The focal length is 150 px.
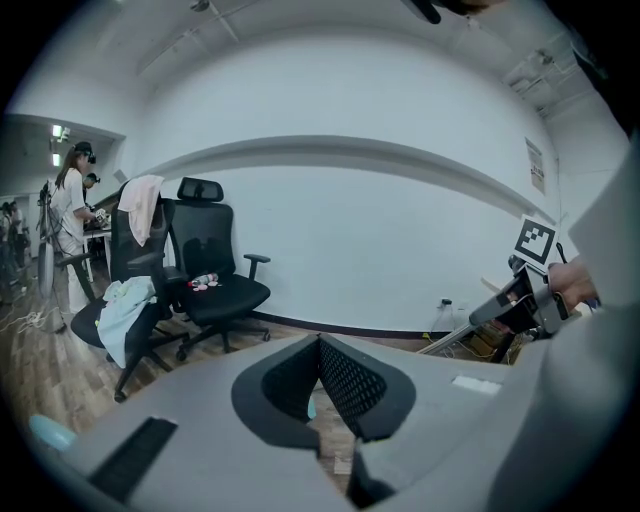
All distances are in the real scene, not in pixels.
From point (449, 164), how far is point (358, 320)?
1.420 metres

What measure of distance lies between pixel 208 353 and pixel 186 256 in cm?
67.8

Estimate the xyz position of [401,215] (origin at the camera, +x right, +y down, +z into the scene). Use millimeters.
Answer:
(585, -300, 987)

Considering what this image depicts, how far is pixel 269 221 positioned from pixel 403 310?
4.271 ft

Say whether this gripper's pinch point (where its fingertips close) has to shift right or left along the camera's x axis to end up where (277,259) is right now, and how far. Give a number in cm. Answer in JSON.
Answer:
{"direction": "left", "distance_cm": 34.0}

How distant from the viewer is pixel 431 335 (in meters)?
1.145

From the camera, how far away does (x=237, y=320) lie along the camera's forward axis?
3.977ft

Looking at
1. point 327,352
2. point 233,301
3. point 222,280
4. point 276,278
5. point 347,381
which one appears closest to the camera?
point 347,381

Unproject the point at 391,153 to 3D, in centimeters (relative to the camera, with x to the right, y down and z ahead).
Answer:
(51.3, -74.4, 89.9)

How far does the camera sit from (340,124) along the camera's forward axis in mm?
790

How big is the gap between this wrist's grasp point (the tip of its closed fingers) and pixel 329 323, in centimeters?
123.4

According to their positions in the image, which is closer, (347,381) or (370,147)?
(347,381)

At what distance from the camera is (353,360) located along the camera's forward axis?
71 mm

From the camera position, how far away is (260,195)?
1.084 meters

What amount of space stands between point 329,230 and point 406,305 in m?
0.876

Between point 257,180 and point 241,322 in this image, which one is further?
point 241,322

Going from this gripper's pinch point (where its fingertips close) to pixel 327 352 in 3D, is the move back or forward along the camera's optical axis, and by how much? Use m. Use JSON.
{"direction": "back", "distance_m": 0.017}

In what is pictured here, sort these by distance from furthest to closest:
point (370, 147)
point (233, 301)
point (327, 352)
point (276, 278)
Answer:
1. point (276, 278)
2. point (370, 147)
3. point (233, 301)
4. point (327, 352)

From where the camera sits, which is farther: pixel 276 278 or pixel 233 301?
pixel 276 278

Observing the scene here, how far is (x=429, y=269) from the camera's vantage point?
103.7 cm

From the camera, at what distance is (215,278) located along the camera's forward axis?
3.180 feet

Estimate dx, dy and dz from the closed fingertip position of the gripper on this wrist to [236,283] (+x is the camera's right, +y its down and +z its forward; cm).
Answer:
(-59.6, 13.2, 87.5)

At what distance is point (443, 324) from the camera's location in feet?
3.668

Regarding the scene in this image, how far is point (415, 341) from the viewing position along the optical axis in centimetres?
113.1

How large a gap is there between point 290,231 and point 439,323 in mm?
1552

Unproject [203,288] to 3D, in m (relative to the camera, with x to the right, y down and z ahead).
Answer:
(-0.746, 0.201, 0.824)

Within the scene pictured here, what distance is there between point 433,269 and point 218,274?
1.661 metres
